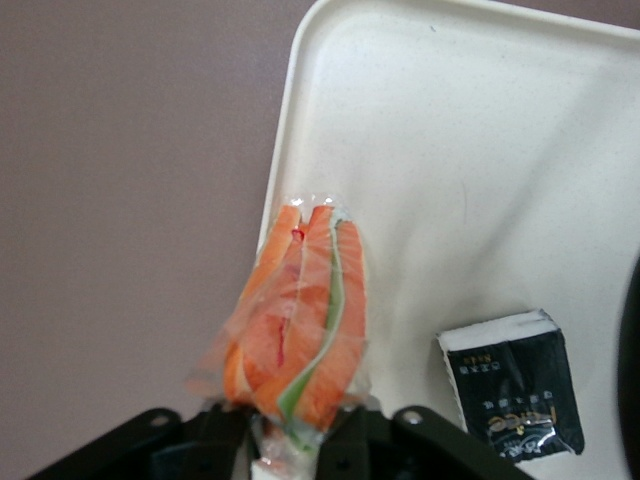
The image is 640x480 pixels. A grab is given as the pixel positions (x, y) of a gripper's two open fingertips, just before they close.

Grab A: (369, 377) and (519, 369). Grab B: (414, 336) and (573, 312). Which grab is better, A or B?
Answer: B

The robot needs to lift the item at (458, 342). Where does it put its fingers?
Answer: [[430, 394], [578, 364]]

